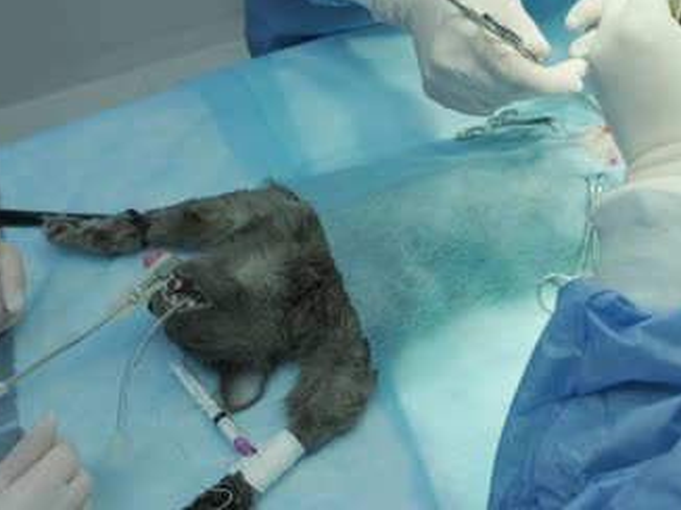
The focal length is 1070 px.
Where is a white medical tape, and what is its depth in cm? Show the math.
Position in the image: (270, 460)
Opposite edges: (245, 481), (297, 439)
Span in pixels = sqrt((297 - 245)^2 + (481 - 439)^2) = 67 px
Physical span: about 4.2 cm
Depth = focal length * physical span / span in pixels = 1070 * 4.2 / 67 = 67.1 cm
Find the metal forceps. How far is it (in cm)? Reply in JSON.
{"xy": [510, 40], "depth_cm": 73.3}
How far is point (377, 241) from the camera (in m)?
0.761
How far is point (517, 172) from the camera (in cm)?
79.3
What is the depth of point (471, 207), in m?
0.771
